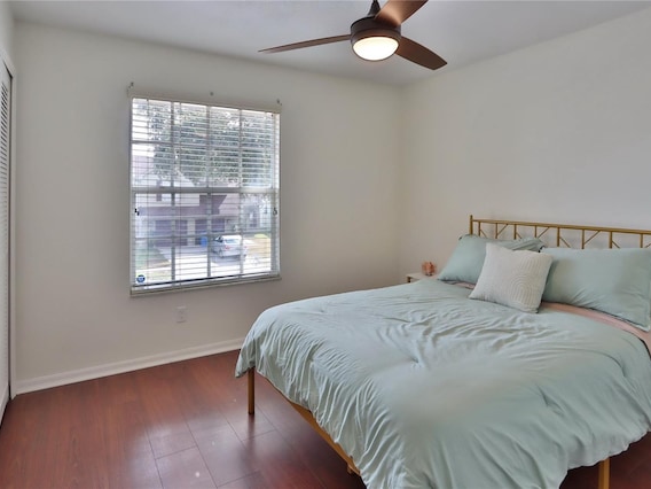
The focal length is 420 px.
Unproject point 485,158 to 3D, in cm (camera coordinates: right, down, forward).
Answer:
(135, -72, 353)

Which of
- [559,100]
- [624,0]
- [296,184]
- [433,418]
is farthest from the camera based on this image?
[296,184]

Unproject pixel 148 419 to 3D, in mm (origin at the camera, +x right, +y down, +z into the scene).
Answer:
(-1036, 1022, 2411)

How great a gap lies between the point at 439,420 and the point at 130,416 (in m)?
1.96

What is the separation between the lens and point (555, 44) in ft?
9.77

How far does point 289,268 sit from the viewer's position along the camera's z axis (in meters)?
3.77

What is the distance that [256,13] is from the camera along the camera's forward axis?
8.35 ft

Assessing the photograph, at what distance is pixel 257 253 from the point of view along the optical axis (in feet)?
11.8

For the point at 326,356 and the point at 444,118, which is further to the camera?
the point at 444,118

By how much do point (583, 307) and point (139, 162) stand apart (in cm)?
305

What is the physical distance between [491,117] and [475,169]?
0.44 meters

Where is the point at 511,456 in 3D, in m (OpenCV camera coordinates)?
(0.59, 0.67, 1.32)

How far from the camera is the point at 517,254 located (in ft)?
8.58

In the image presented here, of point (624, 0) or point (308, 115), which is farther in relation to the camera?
point (308, 115)

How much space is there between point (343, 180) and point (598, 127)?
206 cm

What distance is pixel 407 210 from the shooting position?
4.32m

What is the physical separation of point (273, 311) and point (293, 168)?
1712 mm

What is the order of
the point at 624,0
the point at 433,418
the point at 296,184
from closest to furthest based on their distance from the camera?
1. the point at 433,418
2. the point at 624,0
3. the point at 296,184

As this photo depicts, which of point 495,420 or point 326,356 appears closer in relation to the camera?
point 495,420

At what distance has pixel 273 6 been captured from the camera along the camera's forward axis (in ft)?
8.04

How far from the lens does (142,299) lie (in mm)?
3137

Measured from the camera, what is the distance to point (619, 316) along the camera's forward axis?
2.18 m

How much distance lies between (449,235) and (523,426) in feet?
8.65
